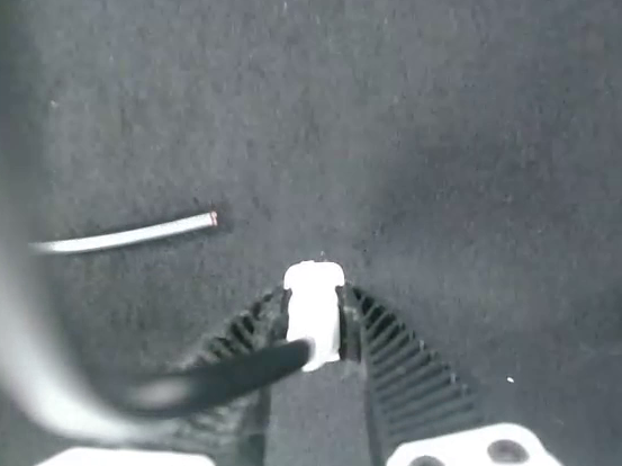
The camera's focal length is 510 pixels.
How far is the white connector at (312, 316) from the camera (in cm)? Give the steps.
True size ≈ 1.1 cm
Edge pixels: (289, 316), (339, 316)
Size in pixels = 339 − 289 = 50 px
Distance = focal length × true size ÷ size in pixels = 510 × 1.1 ÷ 50 = 11.2 cm
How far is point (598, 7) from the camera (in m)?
0.167
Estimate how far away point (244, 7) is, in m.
0.162
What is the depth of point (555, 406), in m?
0.182
